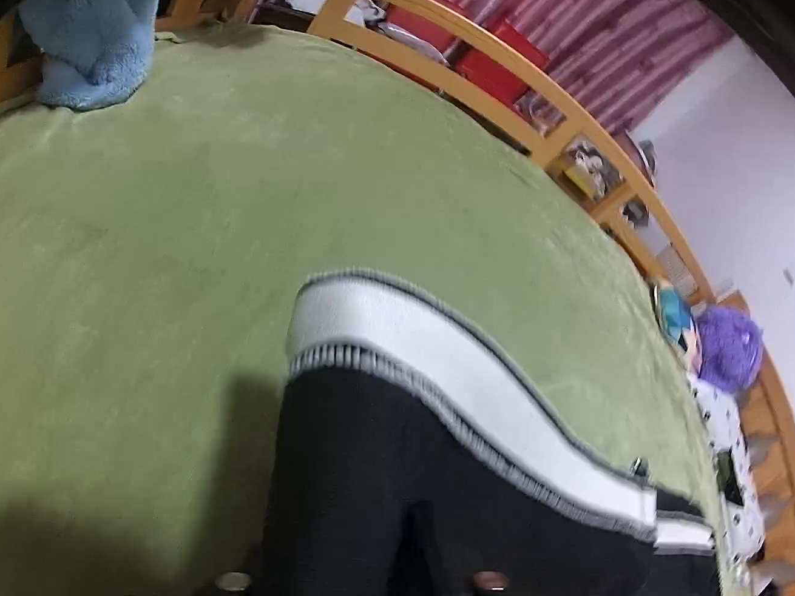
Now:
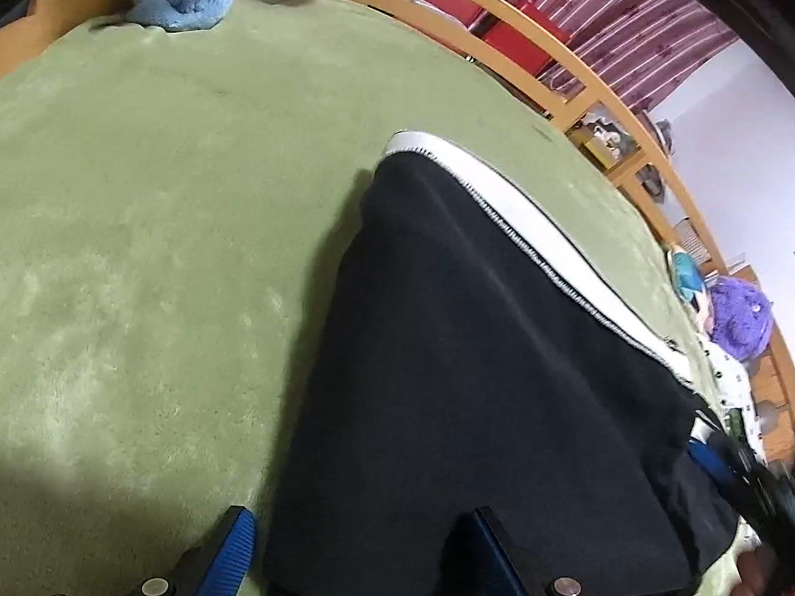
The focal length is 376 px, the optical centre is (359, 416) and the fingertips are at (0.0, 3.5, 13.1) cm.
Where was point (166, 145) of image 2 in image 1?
[13, 361]
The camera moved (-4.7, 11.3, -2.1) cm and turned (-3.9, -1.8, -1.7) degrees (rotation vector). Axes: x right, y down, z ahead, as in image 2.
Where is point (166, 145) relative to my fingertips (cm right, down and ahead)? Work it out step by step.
Same point in image 1: (13, 361)
Lens distortion: too large to triangulate
Depth ≈ 14.0 cm
Right of the camera ≈ -10.2 cm
Down from the camera ≈ -14.4 cm
Offset = (right, down, depth) - fingertips = (-10.2, -14.4, 14.0) - (0.0, 3.5, 13.1) = (-10.2, -17.9, 0.9) cm
Between the fingers? no
